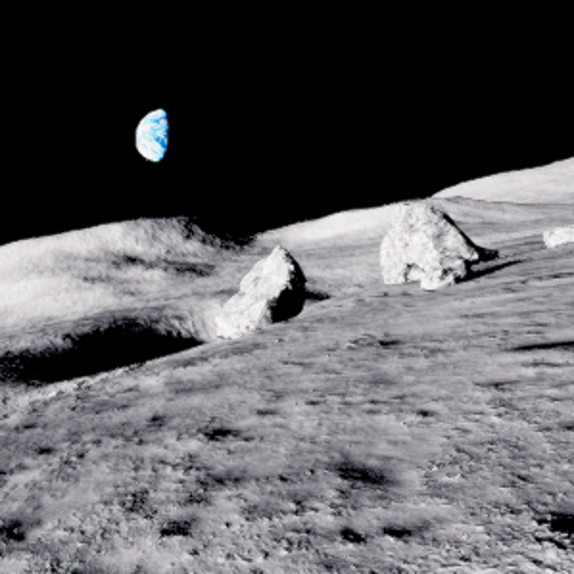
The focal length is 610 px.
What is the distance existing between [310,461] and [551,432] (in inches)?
103

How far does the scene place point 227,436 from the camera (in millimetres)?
9312

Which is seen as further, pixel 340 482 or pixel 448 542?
pixel 340 482

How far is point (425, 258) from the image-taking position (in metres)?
43.5

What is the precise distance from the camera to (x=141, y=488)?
7.78 metres

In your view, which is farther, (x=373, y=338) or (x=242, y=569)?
(x=373, y=338)

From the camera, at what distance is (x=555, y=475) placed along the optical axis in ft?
18.8

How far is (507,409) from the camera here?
7.73 m

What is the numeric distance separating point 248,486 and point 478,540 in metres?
2.81

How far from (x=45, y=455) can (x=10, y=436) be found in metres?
3.73

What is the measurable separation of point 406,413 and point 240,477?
7.95 ft

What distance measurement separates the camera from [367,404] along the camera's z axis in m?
9.36

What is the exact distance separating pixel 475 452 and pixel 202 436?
4.42 m

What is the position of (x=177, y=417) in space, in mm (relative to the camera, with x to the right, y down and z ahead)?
(-2040, 2342, 11570)

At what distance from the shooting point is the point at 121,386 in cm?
1838

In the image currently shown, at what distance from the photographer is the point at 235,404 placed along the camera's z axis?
1163cm

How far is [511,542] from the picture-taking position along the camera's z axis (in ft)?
15.8

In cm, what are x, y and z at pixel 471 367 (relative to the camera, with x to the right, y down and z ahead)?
(289, 123, 1018)

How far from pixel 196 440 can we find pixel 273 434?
1.34 metres

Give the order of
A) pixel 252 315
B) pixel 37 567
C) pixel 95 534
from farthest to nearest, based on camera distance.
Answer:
pixel 252 315, pixel 95 534, pixel 37 567

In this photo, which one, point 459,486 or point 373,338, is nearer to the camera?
point 459,486

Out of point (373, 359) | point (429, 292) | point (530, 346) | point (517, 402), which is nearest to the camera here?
point (517, 402)

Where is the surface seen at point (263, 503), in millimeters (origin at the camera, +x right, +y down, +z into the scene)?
(-252, 2118, 6436)
